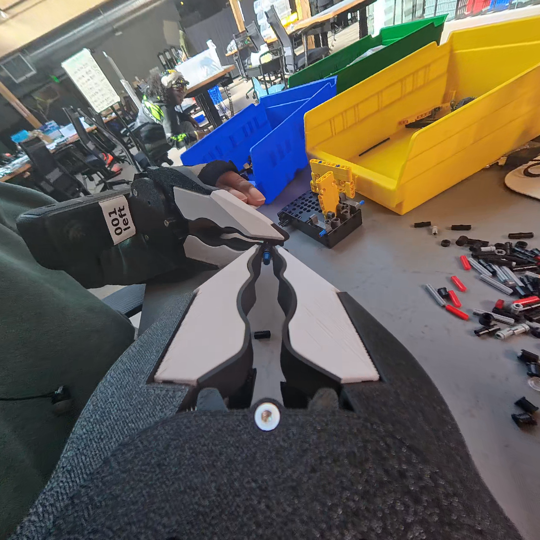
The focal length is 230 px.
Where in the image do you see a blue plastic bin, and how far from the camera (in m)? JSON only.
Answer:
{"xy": [277, 146], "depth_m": 0.376}

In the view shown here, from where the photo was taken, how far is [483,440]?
14.0 cm

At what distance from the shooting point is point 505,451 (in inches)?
5.30

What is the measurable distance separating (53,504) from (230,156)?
1.940 ft

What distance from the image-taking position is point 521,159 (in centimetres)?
26.1

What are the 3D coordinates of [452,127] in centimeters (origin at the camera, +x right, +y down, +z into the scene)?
(17.4, -13.6, 21.7)

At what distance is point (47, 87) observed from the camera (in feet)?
15.570

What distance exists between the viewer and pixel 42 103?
15.637 ft

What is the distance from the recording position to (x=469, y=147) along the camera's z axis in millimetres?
247

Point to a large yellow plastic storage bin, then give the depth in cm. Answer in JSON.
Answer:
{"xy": [380, 122], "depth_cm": 40.1}

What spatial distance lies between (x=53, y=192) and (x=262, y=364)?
12.604ft

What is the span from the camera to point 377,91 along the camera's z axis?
0.371 m

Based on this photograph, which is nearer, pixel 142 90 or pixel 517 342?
pixel 517 342

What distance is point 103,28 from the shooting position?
185.86 inches

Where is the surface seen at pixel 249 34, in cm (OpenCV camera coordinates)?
(-30.3, -355.0, 341.9)

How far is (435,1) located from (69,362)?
240.30 inches

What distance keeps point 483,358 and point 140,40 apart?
751.6 centimetres

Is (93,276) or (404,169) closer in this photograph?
(404,169)

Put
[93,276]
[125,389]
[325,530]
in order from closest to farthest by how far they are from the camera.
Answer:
[325,530]
[125,389]
[93,276]

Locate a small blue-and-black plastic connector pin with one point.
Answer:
(265, 258)
